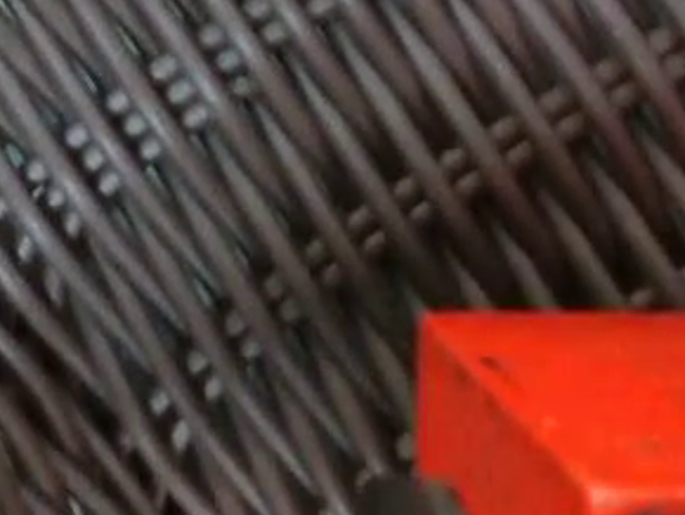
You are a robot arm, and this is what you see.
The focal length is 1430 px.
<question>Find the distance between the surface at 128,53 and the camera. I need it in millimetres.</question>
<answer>Approximately 142 mm.</answer>
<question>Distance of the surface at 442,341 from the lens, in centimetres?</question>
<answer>11.8 cm.</answer>
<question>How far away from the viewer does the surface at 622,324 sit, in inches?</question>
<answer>It's about 4.9 in away.</answer>
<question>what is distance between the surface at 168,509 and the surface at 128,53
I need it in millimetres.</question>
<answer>Roughly 48 mm in a straight line.</answer>
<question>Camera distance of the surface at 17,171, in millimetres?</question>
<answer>About 145 mm.</answer>
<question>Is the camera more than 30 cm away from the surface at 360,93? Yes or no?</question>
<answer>No</answer>
